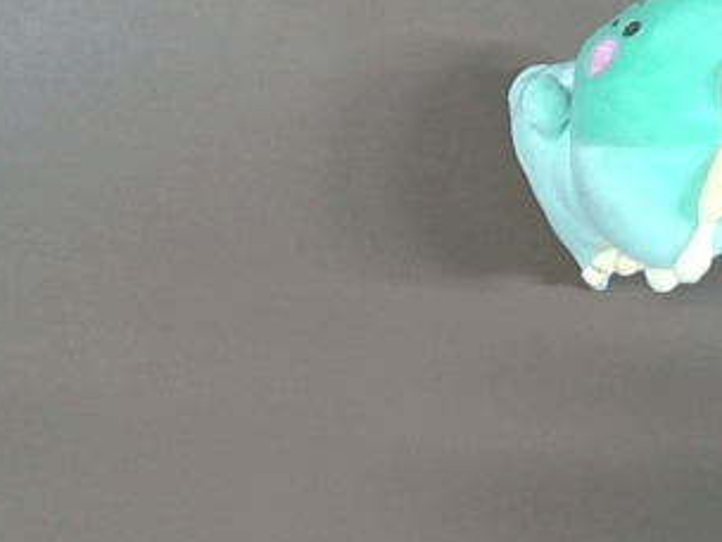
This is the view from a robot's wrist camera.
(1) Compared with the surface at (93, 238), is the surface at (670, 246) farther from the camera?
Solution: no
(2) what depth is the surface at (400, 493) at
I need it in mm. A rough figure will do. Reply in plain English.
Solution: The z-distance from the camera to the surface at (400, 493) is 581mm.
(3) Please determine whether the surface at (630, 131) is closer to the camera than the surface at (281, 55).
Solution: yes
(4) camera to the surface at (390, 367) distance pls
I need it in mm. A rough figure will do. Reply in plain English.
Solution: Seen from the camera, the surface at (390, 367) lies at a depth of 570mm.
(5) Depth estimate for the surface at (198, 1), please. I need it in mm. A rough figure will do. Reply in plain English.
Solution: Relative to the camera, the surface at (198, 1) sits at a depth of 538mm.
